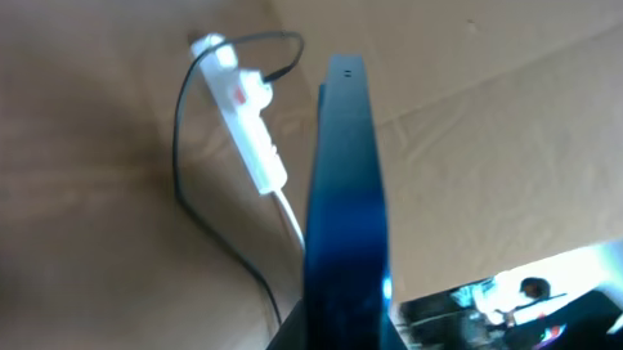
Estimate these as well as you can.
**Checking: how far is the surface at (359, 31) from my camera right now in millimeters? A rough figure will do. Write numbers in words.**
eight hundred seventy-six millimetres

**Relative to the camera, is the surface at (501, 243) nearer than the surface at (58, 345)? Reply YES or NO.**
NO

**Please compare the surface at (304, 111) and the surface at (79, 277) and say which is nearer to the camera.**
the surface at (79, 277)

**i need the depth for the surface at (576, 135)
(in millimeters) A rough figure will do. Write numbers in words.**
seven hundred eighty-eight millimetres

**How much distance separates the camera from the surface at (188, 63) in millimeters? A rough figure will do. Write numbers in words.**
five hundred five millimetres

**Based on this photo, what's the distance between the surface at (304, 111) and the surface at (58, 345) in millimeters? A rough figure will do. Write numbers in words.**
six hundred sixty-one millimetres

**Determine the distance from the surface at (359, 31) to the surface at (501, 243). (in millimeters) A rough figure will do. Write numbers in words.**
five hundred fifty-five millimetres

